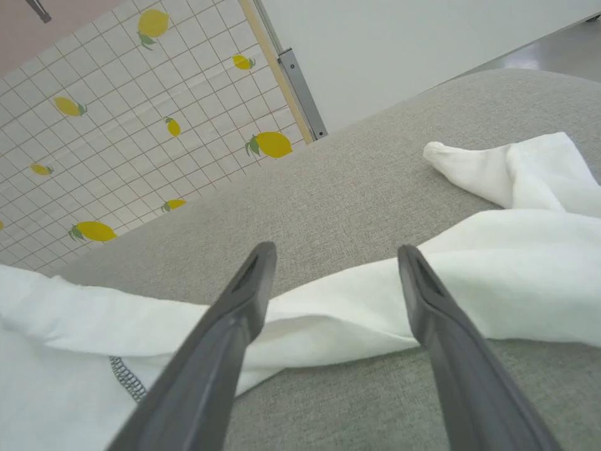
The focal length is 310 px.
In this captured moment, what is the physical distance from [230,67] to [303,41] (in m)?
0.270

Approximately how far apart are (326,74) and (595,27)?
37.97 inches

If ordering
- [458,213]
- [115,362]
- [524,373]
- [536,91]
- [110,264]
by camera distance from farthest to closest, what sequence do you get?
[110,264] > [536,91] > [115,362] > [458,213] > [524,373]

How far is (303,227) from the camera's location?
23.2 centimetres

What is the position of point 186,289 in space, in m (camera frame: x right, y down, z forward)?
(-0.082, 0.047, 0.234)

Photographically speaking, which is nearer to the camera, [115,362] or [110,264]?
[115,362]

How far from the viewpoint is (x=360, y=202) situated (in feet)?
0.738

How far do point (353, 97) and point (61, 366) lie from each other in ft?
3.169

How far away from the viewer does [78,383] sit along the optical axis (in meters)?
0.209

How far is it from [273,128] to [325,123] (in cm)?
25.5

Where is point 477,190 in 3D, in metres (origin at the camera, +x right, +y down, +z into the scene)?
(0.108, -0.021, 0.180)

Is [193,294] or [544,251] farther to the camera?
[193,294]

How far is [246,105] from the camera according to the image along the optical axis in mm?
783

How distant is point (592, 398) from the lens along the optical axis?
0.096m

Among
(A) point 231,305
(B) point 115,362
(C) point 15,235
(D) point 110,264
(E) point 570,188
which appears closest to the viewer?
(A) point 231,305

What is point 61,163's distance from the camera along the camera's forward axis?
81.7cm

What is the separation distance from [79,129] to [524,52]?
4.557 ft

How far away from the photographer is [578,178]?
0.484ft

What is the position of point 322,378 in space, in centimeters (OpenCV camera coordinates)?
(1.0, 6.9, 13.9)

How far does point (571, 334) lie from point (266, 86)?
0.778 m

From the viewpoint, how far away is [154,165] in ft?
2.779

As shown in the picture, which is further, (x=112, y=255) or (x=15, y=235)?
(x=15, y=235)

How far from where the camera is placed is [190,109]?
2.539 feet
